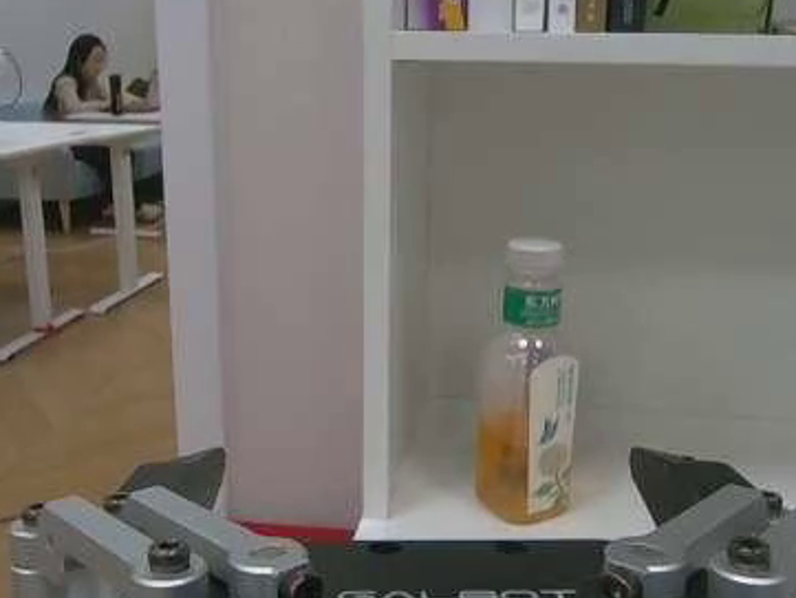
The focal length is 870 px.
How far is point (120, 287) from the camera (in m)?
3.927
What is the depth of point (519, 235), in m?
0.807
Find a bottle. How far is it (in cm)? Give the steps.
Position in the image: (525, 374)
Endpoints: (523, 522), (533, 240)
Size in pixels = √((533 - 523)² + (522 - 240)²) = 282 px
Real size ≈ 20.3 cm
Depth = focal length × real size / size in pixels = 870 × 20.3 / 282 = 62.6 cm
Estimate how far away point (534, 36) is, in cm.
53.2
